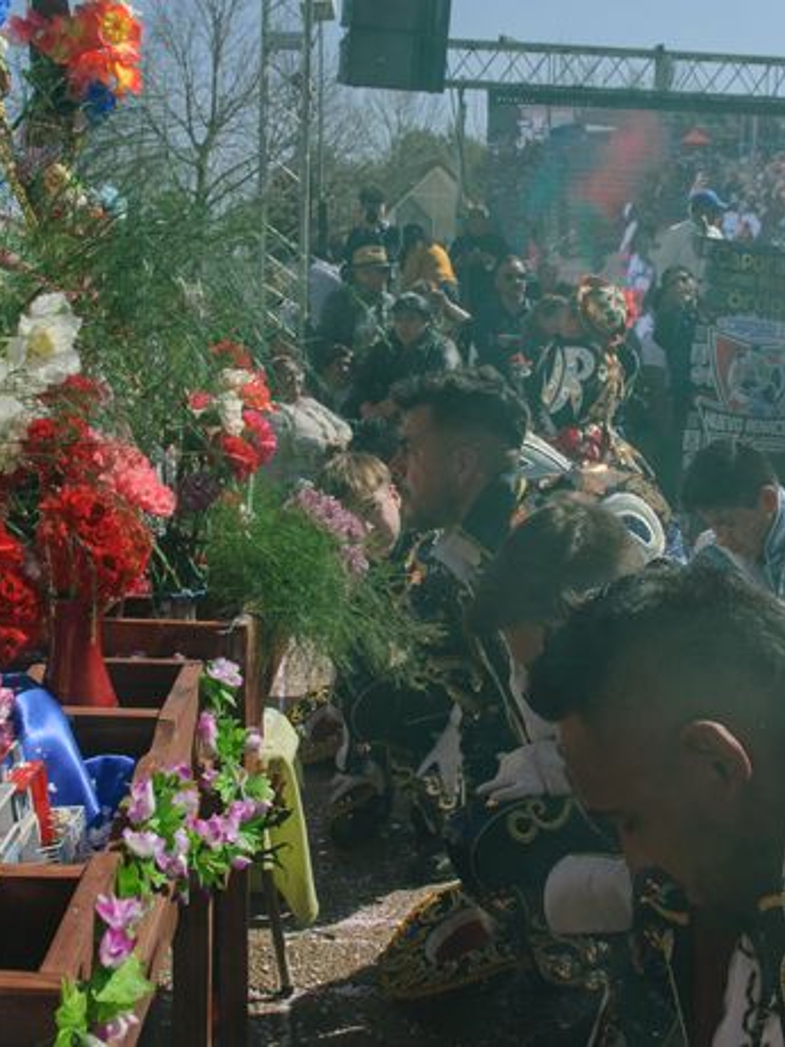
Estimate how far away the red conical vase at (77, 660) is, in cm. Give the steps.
Endpoints: (65, 599), (85, 707)
Actual size ≈ 19.6 cm
Size in the image = √((85 − 65)² + (707 − 599)²) = 110 px
Focal length ≈ 1600 px
Depth = focal length × actual size ÷ size in the image = 1600 × 19.6 ÷ 110 = 285.1 cm
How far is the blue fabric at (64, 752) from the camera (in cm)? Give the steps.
Endpoints: (6, 680), (131, 780)
Actual size ≈ 25.2 cm
Size in the image = √((131 − 6)² + (780 − 680)²) = 160 px
Depth = focal length × actual size ÷ size in the image = 1600 × 25.2 ÷ 160 = 252.0 cm
